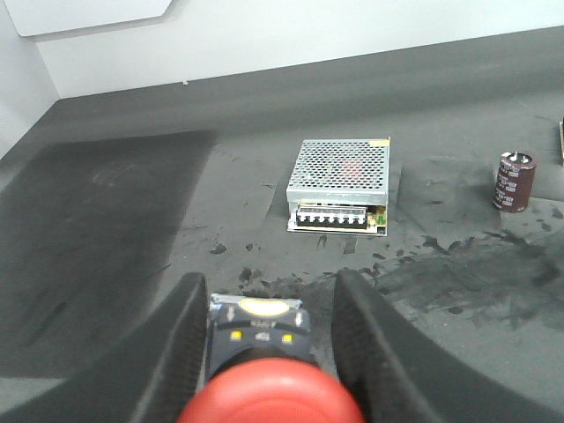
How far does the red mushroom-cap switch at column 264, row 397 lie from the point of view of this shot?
8.1 centimeters
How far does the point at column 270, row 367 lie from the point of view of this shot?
8.6 centimeters
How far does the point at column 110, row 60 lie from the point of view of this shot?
84.3 centimeters
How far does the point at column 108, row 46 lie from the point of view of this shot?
82.6 centimeters
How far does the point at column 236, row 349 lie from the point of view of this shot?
9.8 centimeters
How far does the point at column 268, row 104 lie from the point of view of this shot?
71.7 centimeters
